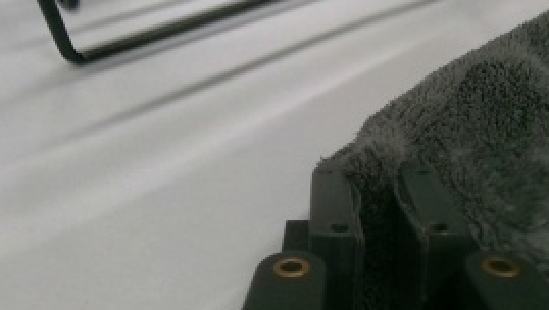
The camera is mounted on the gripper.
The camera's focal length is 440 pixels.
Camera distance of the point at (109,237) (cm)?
12.9cm
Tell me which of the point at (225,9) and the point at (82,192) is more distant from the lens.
The point at (225,9)
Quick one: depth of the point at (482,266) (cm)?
6.6cm
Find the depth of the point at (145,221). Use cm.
13.3cm
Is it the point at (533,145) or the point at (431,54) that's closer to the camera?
The point at (533,145)
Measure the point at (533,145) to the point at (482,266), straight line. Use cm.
8.0cm
